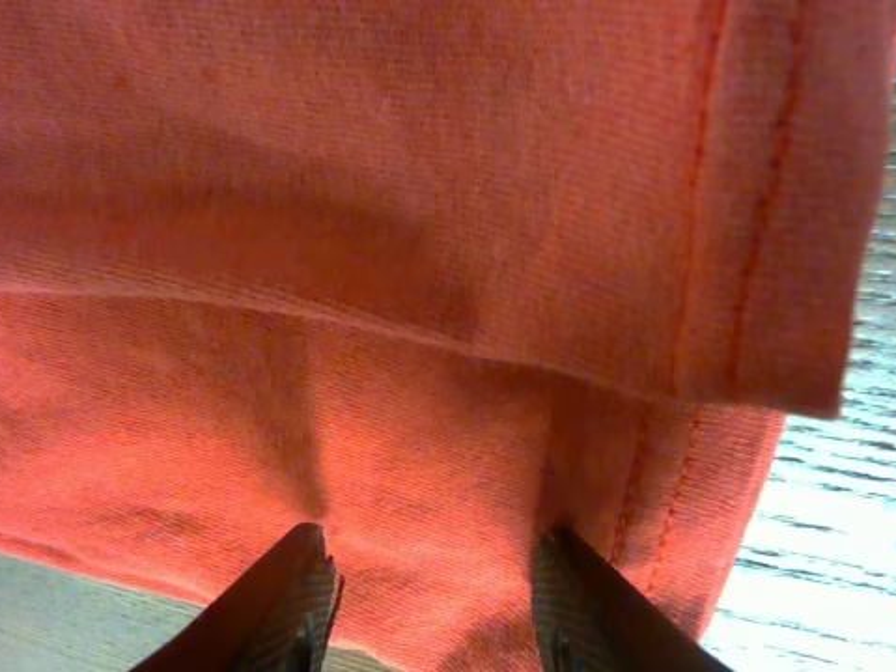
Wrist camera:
What's the forward offset of the orange-red fabric seen at <383, 269> from the fingertips along the tool axis?
0.7 centimetres
Could you tell me how far to the left or right the orange-red fabric seen at <383, 269> is from the fingers?
0.6 centimetres to the left
which way in the cam pic up or down so the jaws face the orange-red fabric seen at <383, 269>
Up
